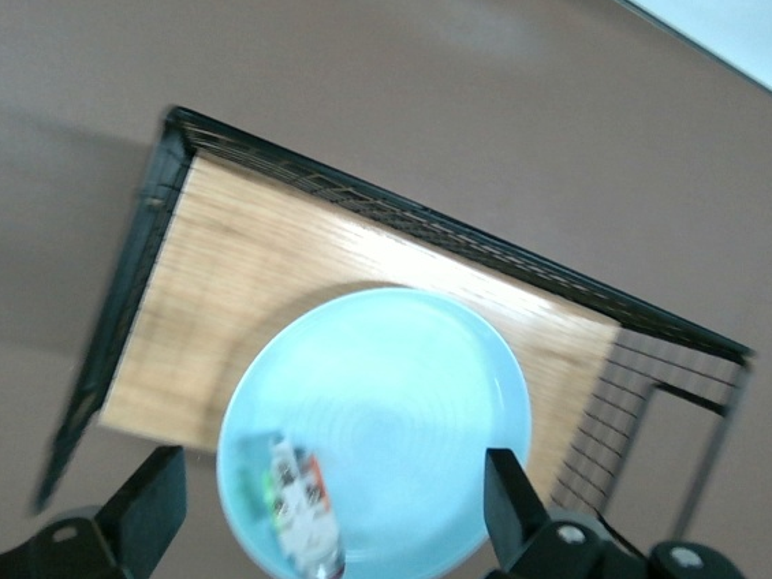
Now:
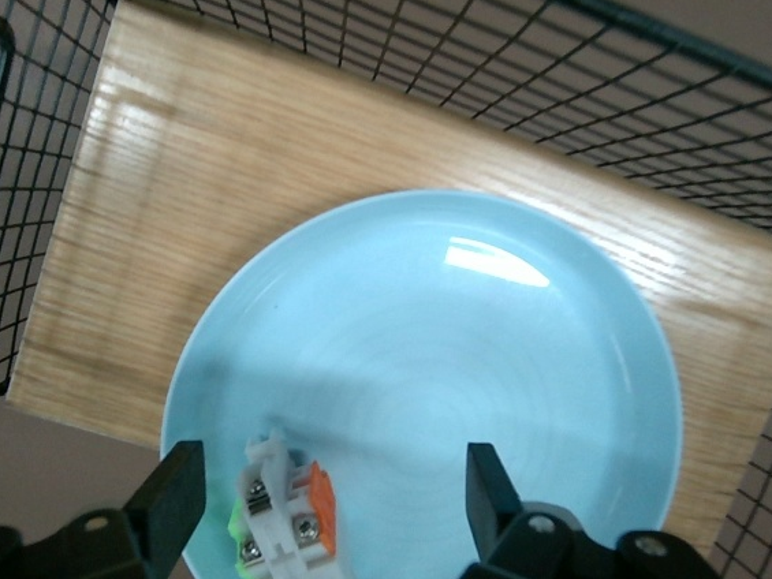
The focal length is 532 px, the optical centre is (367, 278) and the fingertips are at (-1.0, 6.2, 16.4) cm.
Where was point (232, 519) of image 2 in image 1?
[267, 490]
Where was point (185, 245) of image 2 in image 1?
[230, 315]
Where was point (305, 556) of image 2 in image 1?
[312, 511]
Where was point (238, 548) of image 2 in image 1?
[270, 508]
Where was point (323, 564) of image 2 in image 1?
[322, 516]
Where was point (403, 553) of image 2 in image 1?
[362, 510]
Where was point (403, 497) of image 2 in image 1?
[364, 475]
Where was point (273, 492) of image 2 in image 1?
[295, 471]
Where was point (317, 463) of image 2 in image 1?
[313, 454]
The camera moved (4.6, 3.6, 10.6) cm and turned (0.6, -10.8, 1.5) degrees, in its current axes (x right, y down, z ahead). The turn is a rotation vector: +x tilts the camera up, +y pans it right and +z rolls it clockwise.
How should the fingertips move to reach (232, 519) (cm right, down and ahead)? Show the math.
Same point in image 1: (267, 490)
Lens distortion: small
Corrected for the turn = (267, 490) rotated by (-0.6, 10.8, -1.5) degrees = (374, 494)
Parallax in x = 374 − 232 = 142 px
Pixels from centre = 374 − 367 = 7 px
Depth = (focal length × move right − pixels from centre × move ahead) / parallax = (532 × 4.6 − 7 × 10.6) / 142 = (2447.2 − 74.2) / 142 = 2373 / 142 = 16.7 cm
Right of the camera = (x − centre x) × depth / focal length = (232 − 367) × 16.7 / 532 = -4.2 cm
Down from the camera = (y − centre y) × depth / focal length = (519 − 278) × 16.7 / 532 = 7.6 cm
From the fingertips = (right, down, depth) − fingertips = (-4.2, 7.6, 16.7) − (-1.0, 6.2, 16.4) = (-3.2, 1.4, 0.3) cm
Between the fingers? maybe
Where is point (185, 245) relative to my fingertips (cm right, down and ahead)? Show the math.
Same point in image 1: (230, 315)
Lens distortion: small
Corrected for the turn = (230, 315) rotated by (-0.6, 10.8, -1.5) degrees = (334, 322)
Parallax in x = 334 − 185 = 149 px
Pixels from centre = 334 − 367 = -33 px
Depth = (focal length × move right − pixels from centre × move ahead) / parallax = (532 × 4.6 − (-33) × 10.6) / 149 = (2447.2 − (-349.8)) / 149 = 2797 / 149 = 18.8 cm
Right of the camera = (x − centre x) × depth / focal length = (185 − 367) × 18.8 / 532 = -6.4 cm
Down from the camera = (y − centre y) × depth / focal length = (245 − 278) × 18.8 / 532 = -1.2 cm
From the fingertips = (right, down, depth) − fingertips = (-6.4, -1.2, 18.8) − (-1.0, 6.2, 16.4) = (-5.4, -7.4, 2.4) cm
Between the fingers? no
